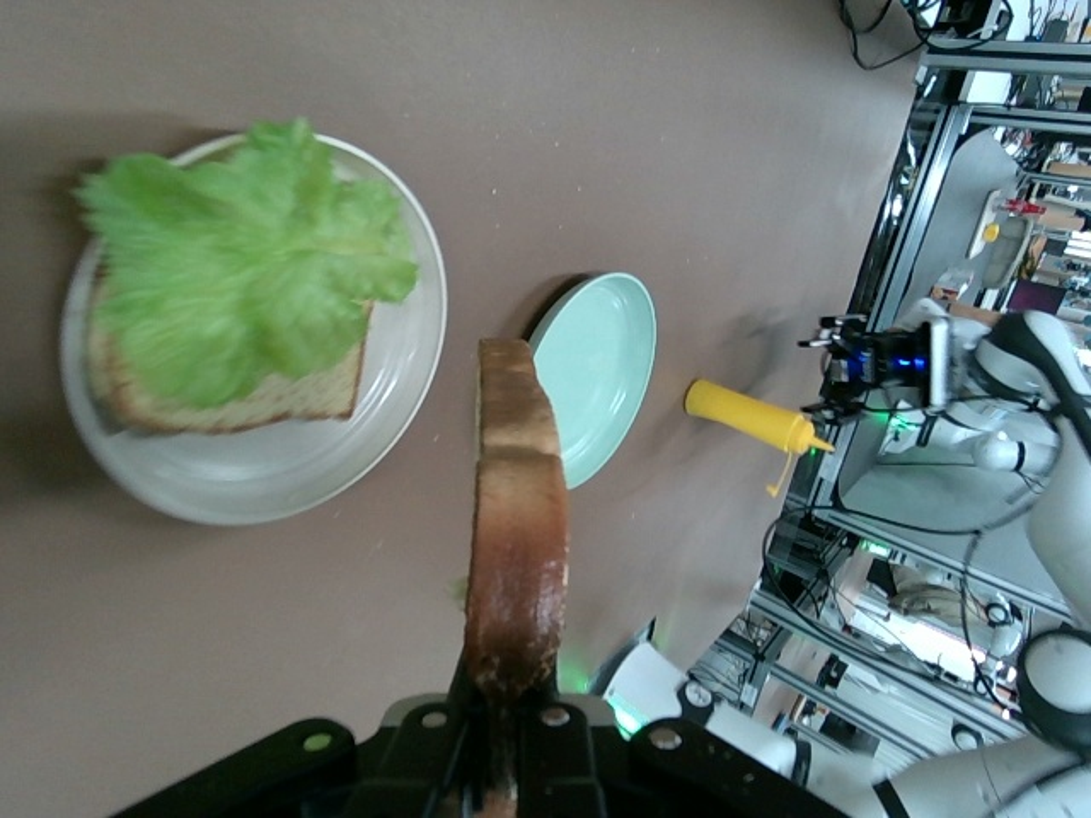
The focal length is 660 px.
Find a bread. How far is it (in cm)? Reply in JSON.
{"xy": [520, 518], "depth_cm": 12.5}
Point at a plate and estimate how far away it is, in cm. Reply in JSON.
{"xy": [270, 472], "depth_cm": 37.3}
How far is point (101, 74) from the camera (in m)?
0.260
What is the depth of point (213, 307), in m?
0.275
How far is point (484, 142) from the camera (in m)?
0.431
